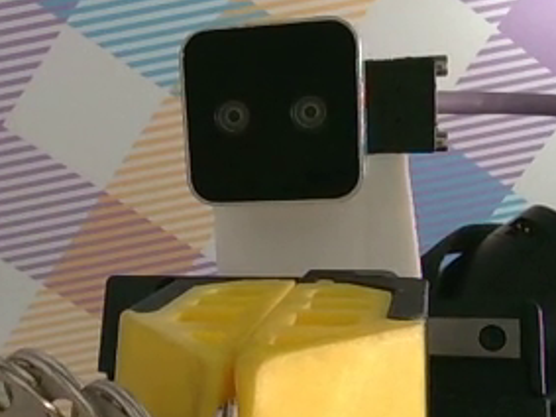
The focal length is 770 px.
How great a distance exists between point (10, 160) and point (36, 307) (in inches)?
4.57

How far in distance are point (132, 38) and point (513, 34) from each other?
0.284m

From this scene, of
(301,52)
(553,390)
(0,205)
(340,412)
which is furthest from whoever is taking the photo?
(0,205)

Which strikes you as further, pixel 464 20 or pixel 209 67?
pixel 464 20

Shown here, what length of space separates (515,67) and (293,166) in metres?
0.463

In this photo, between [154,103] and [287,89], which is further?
[154,103]

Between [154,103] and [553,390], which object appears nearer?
[553,390]

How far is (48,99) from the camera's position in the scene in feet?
1.825

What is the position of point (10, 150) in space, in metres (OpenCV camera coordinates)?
(-0.198, -0.043, 0.559)

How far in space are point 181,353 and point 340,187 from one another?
0.089 meters

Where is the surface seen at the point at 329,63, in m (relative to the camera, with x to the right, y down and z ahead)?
(0.011, -0.033, 0.181)

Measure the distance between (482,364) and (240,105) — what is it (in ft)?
0.267

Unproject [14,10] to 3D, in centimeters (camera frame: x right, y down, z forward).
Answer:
(-18.8, -14.1, 54.1)

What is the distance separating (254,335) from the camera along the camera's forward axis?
4.27 inches

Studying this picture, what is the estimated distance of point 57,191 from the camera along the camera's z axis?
0.571 meters

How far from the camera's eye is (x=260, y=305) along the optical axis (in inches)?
5.21

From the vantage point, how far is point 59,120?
22.07 inches

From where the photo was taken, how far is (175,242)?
59.2 centimetres

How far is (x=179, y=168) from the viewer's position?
22.88 inches

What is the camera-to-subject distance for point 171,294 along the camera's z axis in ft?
0.480

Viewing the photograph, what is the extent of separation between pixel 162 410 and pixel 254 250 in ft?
0.289

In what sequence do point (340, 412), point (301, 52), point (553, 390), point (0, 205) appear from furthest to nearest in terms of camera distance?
point (0, 205), point (553, 390), point (301, 52), point (340, 412)

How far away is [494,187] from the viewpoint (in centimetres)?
62.3
